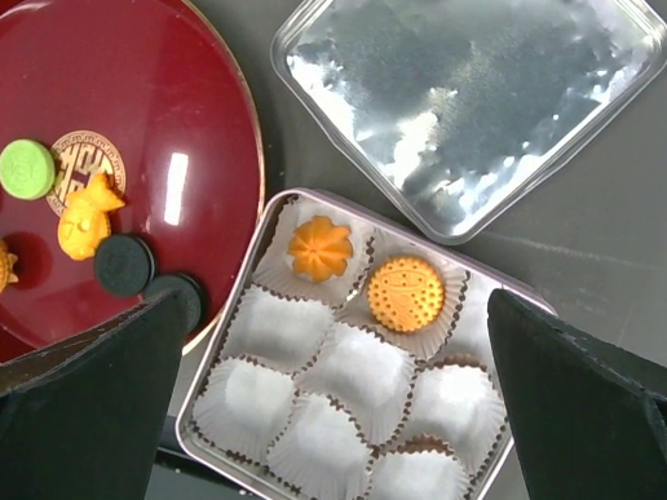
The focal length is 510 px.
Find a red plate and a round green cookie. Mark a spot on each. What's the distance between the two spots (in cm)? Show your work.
Red plate: pixel (78, 53), depth: about 37.0 cm
Round green cookie: pixel (26, 162), depth: about 37.2 cm
Gap across the image: about 8.9 cm
Depth gap = 37.2 - 37.0 = 0.2 cm
Straight-line distance = sqrt(gap across the image^2 + depth gap^2) = sqrt(8.9^2 + 0.2^2) = 8.9 cm
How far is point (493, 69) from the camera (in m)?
0.316
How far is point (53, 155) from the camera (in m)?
0.378
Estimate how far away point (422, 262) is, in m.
0.318
